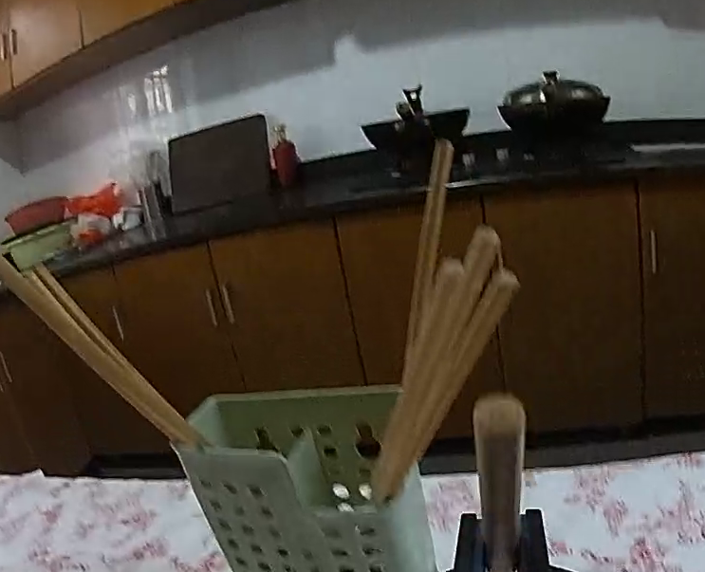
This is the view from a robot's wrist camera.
distance camera to the holder located at (314,527) (metres)	0.3
depth reading for point (703,189) (metres)	1.2
point (38,376) depth estimate (metres)	1.8
camera-to-point (82,75) distance (metres)	2.2
depth to point (502,216) (metres)	1.4
point (699,357) distance from viewpoint (metres)	1.3
distance from camera to point (551,345) (metres)	1.5
